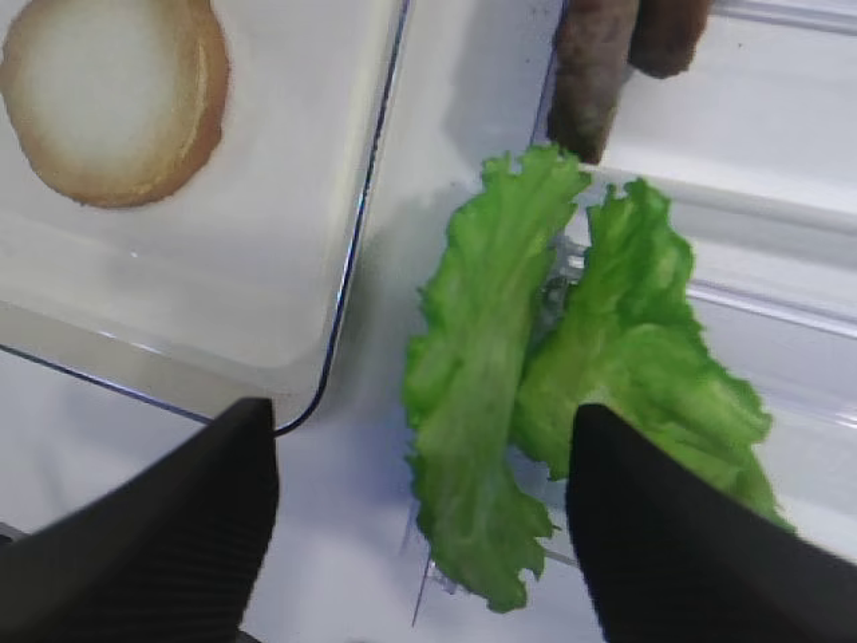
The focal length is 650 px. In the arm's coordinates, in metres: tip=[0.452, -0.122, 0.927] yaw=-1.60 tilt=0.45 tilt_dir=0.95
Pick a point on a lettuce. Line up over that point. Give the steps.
Lettuce: pixel (563, 362)
Where the gripper would land: (441, 425)
Offset right in the image ~ 0.013 m
Offset up in the image ~ 0.001 m
Image right, in the arm's axes = (cos(yaw), sin(yaw)) = (cos(-1.60), sin(-1.60)) = (-0.029, -1.000)
Image up, in the arm's axes = (-sin(yaw), cos(yaw)) = (1.000, -0.029)
Move = offset right * image right + offset up * image up = 0.013 * (-0.029, -1.000) + 0.001 * (1.000, -0.029) = (0.001, -0.013) m
New position = tip + move = (0.452, -0.122) + (0.001, -0.013) = (0.453, -0.135) m
Length of the move = sqrt(0.001**2 + (-0.013)**2) = 0.013 m
Lined up before the move (within 0.02 m)? 0.013 < 0.02, so yes
